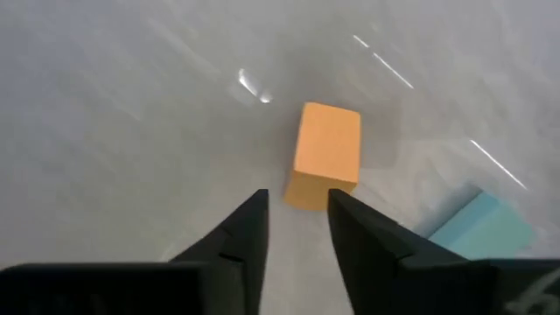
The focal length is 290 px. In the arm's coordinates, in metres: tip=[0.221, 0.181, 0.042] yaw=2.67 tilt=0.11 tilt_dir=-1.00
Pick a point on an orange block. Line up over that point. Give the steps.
Orange block: pixel (325, 153)
Going straight down, the gripper lands at: (306, 182)
Gap right in the picture ≈ 0.008 m
Gap up in the picture ≈ 0.013 m
Picture right, in the arm's axes = (cos(yaw), sin(yaw)) = (cos(2.67), sin(2.67)) = (-0.891, 0.454)
Picture up, in the arm's axes = (-sin(yaw), cos(yaw)) = (-0.454, -0.891)
Move = gap right · picture right + gap up · picture up = 0.008 · (-0.891, 0.454) + 0.013 · (-0.454, -0.891) = (-0.013, -0.008) m
Target = tip + move = (0.221, 0.181) + (-0.013, -0.008) = (0.208, 0.173) m
Distance to move = √((-0.013)² + (-0.008)²) = 0.015 m
Lined up before moving (within 0.02 m)? 0.015 < 0.02, so yes
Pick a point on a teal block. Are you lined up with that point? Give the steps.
Teal block: pixel (481, 222)
Going straight down, the gripper lands at: (306, 182)
Gap right in the picture ≈ 0.091 m
Gap up in the picture ≈ -0.025 m
Picture right, in the arm's axes = (cos(yaw), sin(yaw)) = (cos(2.67), sin(2.67)) = (-0.891, 0.454)
Picture up, in the arm's axes = (-sin(yaw), cos(yaw)) = (-0.454, -0.891)
Move = gap right · picture right + gap up · picture up = 0.091 · (-0.891, 0.454) + (-0.025) · (-0.454, -0.891) = (-0.070, 0.064) m
Target = tip + move = (0.221, 0.181) + (-0.070, 0.064) = (0.151, 0.245) m
Distance to move = √((-0.070)² + 0.064²) = 0.095 m
Lined up (within 0.02 m)? 0.095 ≥ 0.02, so no
